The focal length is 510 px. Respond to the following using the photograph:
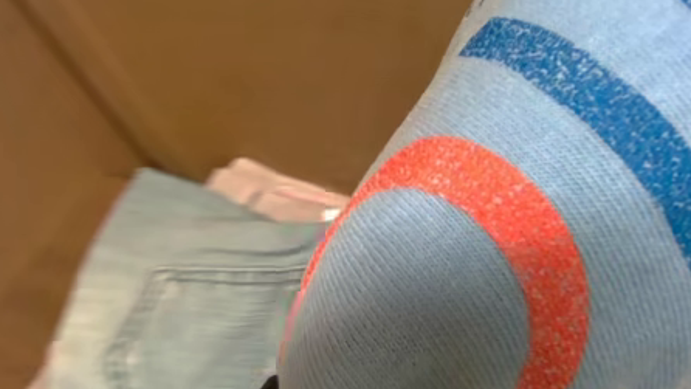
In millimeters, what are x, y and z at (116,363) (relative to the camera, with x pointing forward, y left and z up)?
(286, 135, -100)

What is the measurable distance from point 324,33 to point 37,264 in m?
0.355

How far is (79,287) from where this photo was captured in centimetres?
30.4

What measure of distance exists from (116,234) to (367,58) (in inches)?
7.35

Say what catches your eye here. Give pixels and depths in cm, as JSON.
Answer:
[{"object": "brown cardboard wall", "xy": [17, 130], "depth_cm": 41.8}]

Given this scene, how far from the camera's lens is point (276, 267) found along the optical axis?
29.4 cm

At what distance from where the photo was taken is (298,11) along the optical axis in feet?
0.870

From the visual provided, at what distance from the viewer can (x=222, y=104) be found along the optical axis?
0.366m

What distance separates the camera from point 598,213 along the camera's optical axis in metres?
0.062

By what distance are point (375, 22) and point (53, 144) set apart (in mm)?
346

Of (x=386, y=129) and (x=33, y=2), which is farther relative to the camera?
(x=33, y=2)

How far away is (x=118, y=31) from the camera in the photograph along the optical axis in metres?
0.360

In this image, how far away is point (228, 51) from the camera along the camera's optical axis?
0.317 metres

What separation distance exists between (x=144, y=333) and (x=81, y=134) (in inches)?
10.23

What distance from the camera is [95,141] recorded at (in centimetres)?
48.0

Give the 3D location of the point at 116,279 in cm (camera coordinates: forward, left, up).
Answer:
(30.1, 14.1, -5.2)

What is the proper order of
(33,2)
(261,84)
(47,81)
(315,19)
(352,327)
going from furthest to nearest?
(47,81), (33,2), (261,84), (315,19), (352,327)

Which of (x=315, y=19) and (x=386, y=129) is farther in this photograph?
(x=386, y=129)
